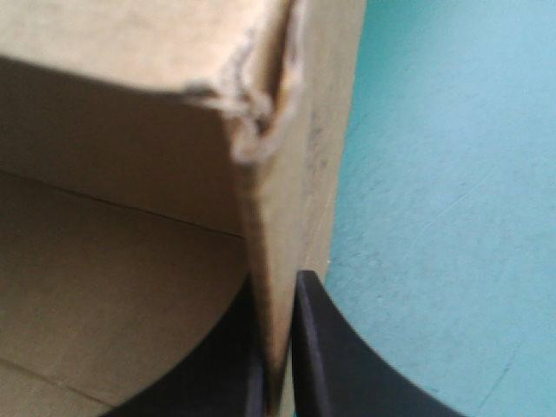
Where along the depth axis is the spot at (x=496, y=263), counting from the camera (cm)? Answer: 24.3
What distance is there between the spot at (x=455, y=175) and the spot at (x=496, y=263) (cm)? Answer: 6.0
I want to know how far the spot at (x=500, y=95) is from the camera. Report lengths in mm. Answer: 305
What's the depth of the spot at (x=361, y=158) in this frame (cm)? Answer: 28.4
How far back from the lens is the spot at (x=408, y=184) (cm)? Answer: 27.2
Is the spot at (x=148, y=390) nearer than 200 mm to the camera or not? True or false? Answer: true
